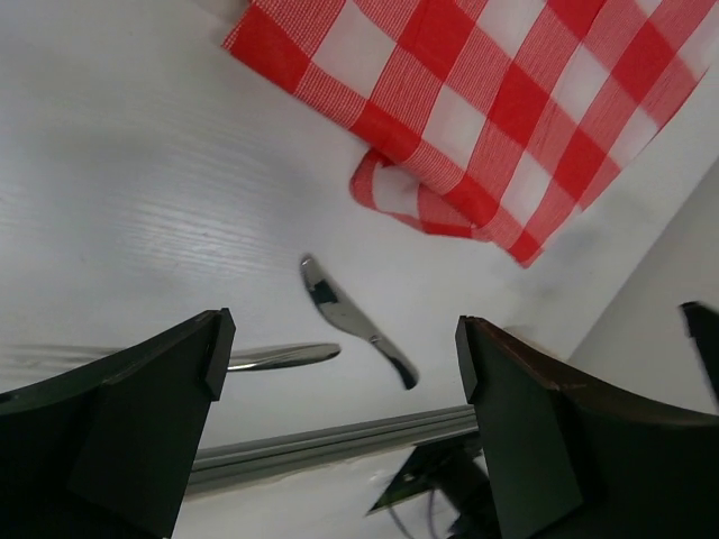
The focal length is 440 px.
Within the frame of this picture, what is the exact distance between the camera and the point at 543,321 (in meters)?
0.556

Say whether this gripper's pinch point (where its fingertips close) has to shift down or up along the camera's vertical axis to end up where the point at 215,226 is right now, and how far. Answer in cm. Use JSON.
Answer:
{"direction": "up", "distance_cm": 4.1}

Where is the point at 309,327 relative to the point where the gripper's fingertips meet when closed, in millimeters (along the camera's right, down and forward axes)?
(-29, 21, 158)

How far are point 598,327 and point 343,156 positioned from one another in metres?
0.624

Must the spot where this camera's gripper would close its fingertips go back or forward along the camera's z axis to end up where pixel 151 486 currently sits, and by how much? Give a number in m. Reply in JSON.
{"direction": "back", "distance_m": 0.049}

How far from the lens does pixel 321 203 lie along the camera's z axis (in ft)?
0.833

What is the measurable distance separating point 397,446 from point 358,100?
1.334ft

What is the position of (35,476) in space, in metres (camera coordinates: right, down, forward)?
(-0.049, 0.031, 0.066)

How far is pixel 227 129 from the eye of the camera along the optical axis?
199mm

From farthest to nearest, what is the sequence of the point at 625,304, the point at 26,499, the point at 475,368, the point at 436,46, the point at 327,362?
the point at 625,304 → the point at 327,362 → the point at 436,46 → the point at 475,368 → the point at 26,499

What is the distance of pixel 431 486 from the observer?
613 millimetres

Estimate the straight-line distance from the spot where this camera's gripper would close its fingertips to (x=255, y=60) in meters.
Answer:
0.106

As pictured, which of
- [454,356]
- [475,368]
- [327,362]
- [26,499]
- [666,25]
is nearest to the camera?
[26,499]

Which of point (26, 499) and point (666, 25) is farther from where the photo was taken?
point (666, 25)

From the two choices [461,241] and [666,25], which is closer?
[666,25]

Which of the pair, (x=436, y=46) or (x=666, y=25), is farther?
(x=666, y=25)

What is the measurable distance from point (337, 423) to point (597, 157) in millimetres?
298

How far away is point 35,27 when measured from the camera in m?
0.144

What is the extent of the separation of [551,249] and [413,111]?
1.032ft

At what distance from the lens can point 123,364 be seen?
96mm

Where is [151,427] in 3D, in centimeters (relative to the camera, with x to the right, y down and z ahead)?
(-4.8, 3.5, 10.0)

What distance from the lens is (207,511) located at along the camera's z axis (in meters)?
0.345

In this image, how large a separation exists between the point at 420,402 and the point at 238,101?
14.82 inches

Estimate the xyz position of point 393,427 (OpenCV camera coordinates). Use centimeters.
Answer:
(3.7, 16.5, 47.3)

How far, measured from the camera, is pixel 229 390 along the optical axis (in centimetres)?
29.6

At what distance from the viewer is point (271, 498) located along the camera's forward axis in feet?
1.278

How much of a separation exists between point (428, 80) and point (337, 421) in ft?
0.996
